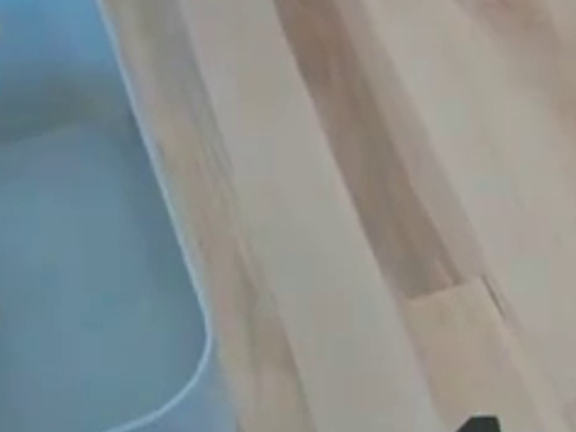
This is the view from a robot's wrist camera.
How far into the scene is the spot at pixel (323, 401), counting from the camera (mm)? 296 millimeters
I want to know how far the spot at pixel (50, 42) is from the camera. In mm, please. 352 millimeters
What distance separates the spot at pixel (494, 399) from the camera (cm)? 28.6 centimeters
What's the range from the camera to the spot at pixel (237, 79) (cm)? 39.6 centimeters
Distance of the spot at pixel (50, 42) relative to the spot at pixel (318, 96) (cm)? 11.2 centimeters
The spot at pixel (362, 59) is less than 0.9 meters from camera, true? yes
